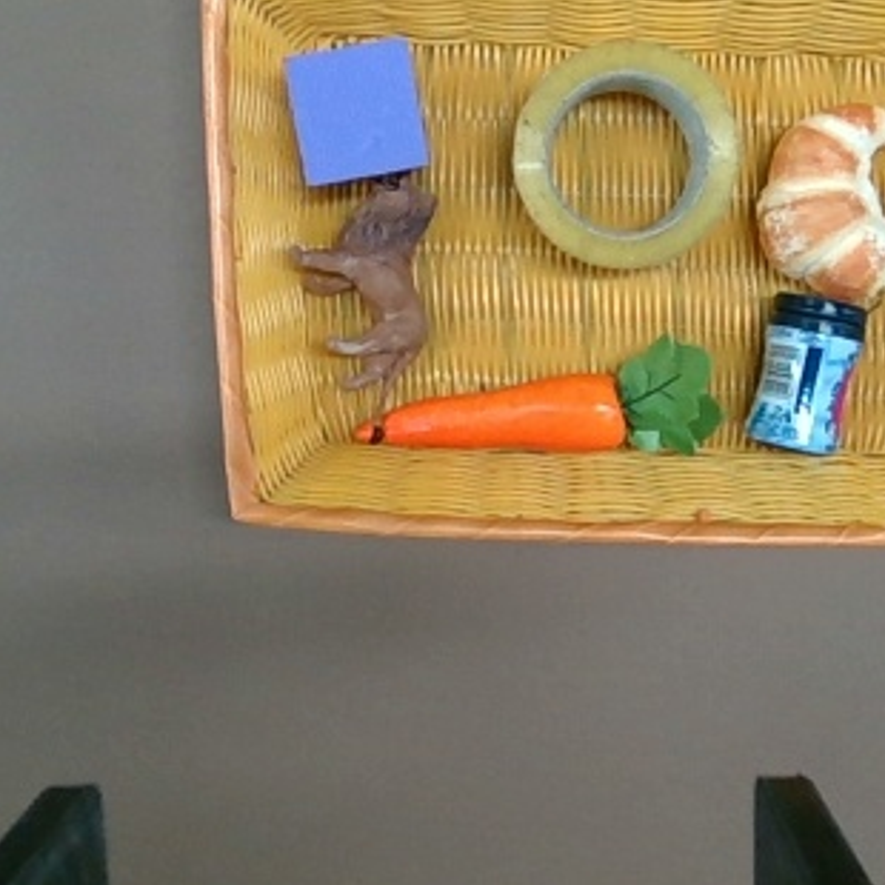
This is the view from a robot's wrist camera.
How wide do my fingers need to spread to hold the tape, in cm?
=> 10.9
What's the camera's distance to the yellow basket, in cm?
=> 55.7
